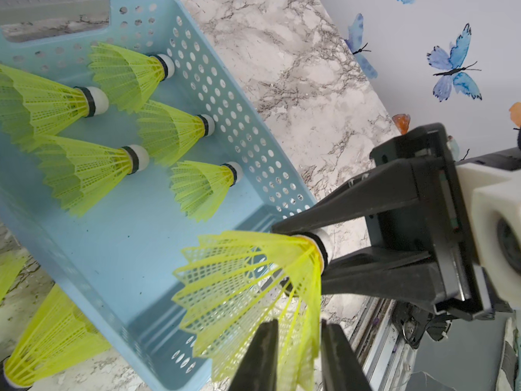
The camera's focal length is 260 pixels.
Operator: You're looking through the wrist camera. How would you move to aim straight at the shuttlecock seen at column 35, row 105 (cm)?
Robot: Left by 20.8cm / up by 4.9cm
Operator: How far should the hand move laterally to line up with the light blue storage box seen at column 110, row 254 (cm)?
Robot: Left by 17.7cm
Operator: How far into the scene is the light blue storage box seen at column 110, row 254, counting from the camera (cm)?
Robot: 24.6cm
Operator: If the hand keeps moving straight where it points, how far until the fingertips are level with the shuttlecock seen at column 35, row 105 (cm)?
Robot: 14.9cm
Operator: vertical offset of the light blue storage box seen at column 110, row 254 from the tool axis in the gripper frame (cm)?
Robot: Down by 7.7cm
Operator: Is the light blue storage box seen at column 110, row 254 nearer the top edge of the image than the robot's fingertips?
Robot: Yes
